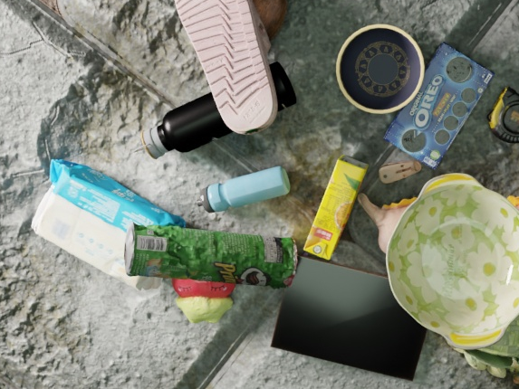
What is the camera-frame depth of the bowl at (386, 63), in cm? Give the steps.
Edge pixels: (380, 23), (380, 114)
Actual size parallel to the image plane ≈ 11.8 cm
Size in the image = 114 − 23 = 91 px
Focal length ≈ 830 px
Distance from the camera = focal length × actual size / size in the image = 830 × 11.8 / 91 = 107.6 cm
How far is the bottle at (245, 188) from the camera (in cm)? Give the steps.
Edge pixels: (199, 202), (288, 177)
Actual size parallel to the image plane ≈ 12.7 cm
Size in the image = √((288 − 199)² + (202 − 177)²) = 92 px
Distance from the camera = focal length × actual size / size in the image = 830 × 12.7 / 92 = 114.6 cm
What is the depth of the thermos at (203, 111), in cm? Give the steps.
Edge pixels: (145, 147), (290, 81)
Actual size parallel to the image plane ≈ 21.5 cm
Size in the image = √((290 − 145)² + (147 − 81)²) = 159 px
Distance from the camera = focal length × actual size / size in the image = 830 × 21.5 / 159 = 112.2 cm
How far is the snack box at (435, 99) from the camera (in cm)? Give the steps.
Edge pixels: (469, 58), (408, 155)
Actual size parallel to the image plane ≈ 15.2 cm
Size in the image = √((469 − 408)² + (155 − 58)²) = 115 px
Distance from the camera = focal length × actual size / size in the image = 830 × 15.2 / 115 = 109.7 cm
